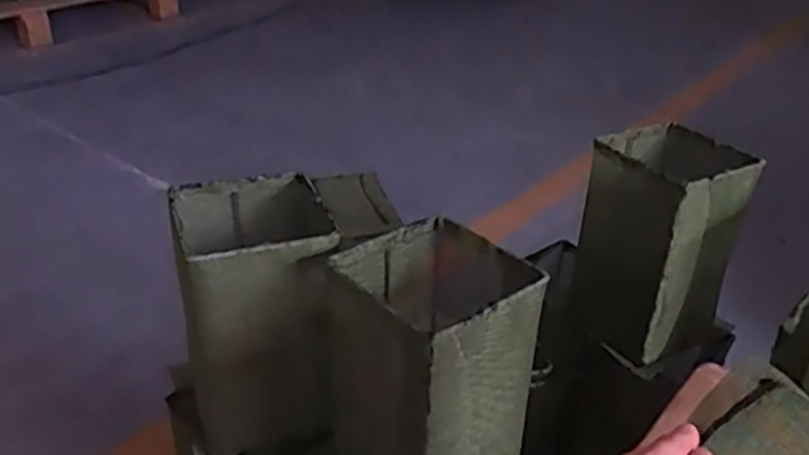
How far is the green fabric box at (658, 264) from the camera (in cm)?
96.0
